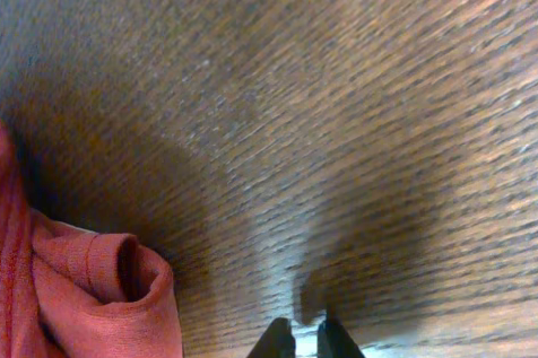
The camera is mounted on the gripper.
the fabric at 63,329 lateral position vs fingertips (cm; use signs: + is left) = 6.6
